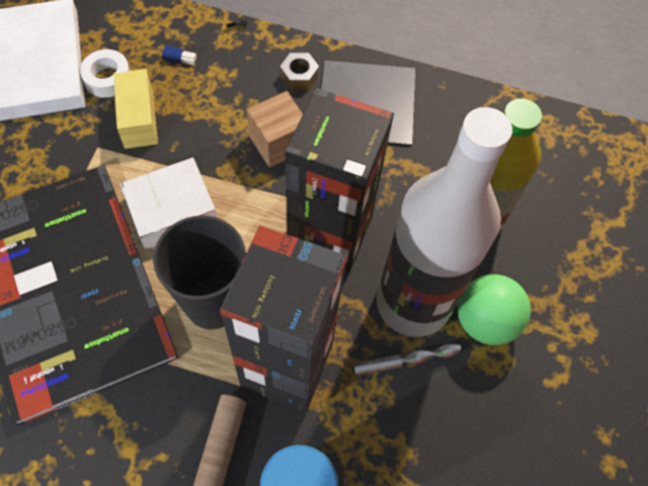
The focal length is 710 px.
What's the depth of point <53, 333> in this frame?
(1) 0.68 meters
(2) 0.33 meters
(1)

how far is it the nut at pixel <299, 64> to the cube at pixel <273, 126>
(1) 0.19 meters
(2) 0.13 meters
(2)

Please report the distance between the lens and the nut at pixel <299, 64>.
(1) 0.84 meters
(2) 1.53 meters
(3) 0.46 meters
(1)

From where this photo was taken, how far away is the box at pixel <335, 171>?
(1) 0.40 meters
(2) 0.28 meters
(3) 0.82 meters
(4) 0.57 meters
(4)

